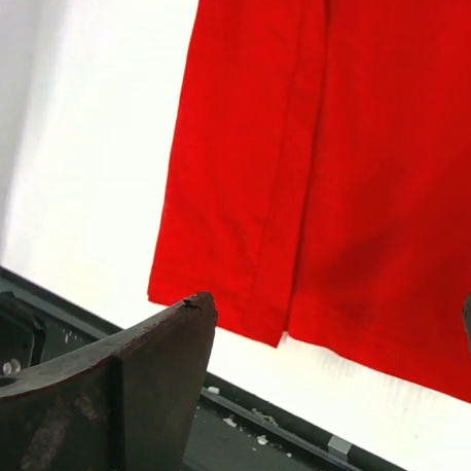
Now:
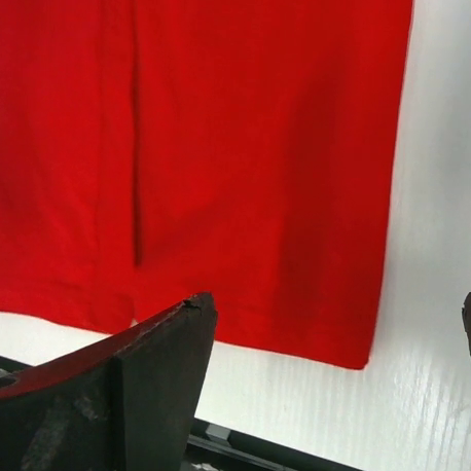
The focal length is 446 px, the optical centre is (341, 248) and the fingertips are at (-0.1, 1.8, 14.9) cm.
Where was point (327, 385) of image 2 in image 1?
[461, 420]
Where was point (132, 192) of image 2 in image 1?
[300, 219]
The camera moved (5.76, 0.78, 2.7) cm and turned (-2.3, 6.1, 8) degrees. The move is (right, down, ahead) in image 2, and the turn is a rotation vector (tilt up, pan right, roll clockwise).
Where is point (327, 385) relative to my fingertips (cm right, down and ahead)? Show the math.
In image 1: (461, 420)
Lens distortion: small
Corrected for the turn = (461, 420) rotated by (2.3, -6.1, -8) degrees = (431, 381)
Shift in x = 431 - 327 = 104 px
Pixels from centre = 431 - 341 = 90 px
Depth = (focal length * move right - pixels from centre * move ahead) / shift = (446 * 5.76 - 90 * 2.7) / 104 = (2568.96 - 243) / 104 = 2325.96 / 104 = 22.4 cm
Right of the camera = (x - centre x) * depth / focal length = (327 - 341) * 22.4 / 446 = -0.7 cm
Down from the camera = (y - centre y) * depth / focal length = (385 - 248) * 22.4 / 446 = 6.9 cm
From the fingertips = (right, down, depth) - fingertips = (-0.7, 6.9, 22.4) - (-0.1, 1.8, 14.9) = (-0.6, 5.1, 7.5) cm
Would closing now pinch that exact spot? no
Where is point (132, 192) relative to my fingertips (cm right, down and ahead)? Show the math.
In image 1: (300, 219)
Lens distortion: small
Corrected for the turn = (300, 219) rotated by (2.3, -6.1, -8) degrees = (246, 210)
Shift in x = 246 - 132 = 114 px
Pixels from centre = 246 - 341 = -95 px
Depth = (focal length * move right - pixels from centre * move ahead) / shift = (446 * 5.76 - (-95) * 2.7) / 114 = (2568.96 - (-256.5)) / 114 = 2825.46 / 114 = 24.8 cm
Right of the camera = (x - centre x) * depth / focal length = (132 - 341) * 24.8 / 446 = -11.6 cm
Down from the camera = (y - centre y) * depth / focal length = (192 - 248) * 24.8 / 446 = -3.1 cm
From the fingertips = (right, down, depth) - fingertips = (-11.6, -3.1, 24.8) - (-0.1, 1.8, 14.9) = (-11.5, -4.9, 9.9) cm
Would closing now pinch that exact spot? no
